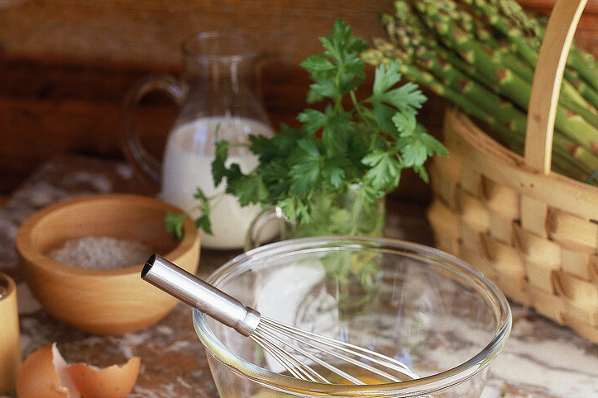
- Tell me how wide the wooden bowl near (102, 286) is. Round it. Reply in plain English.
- Maybe 11cm.
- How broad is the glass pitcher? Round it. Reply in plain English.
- 10cm
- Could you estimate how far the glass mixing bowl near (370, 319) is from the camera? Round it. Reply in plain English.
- Maybe 89cm.
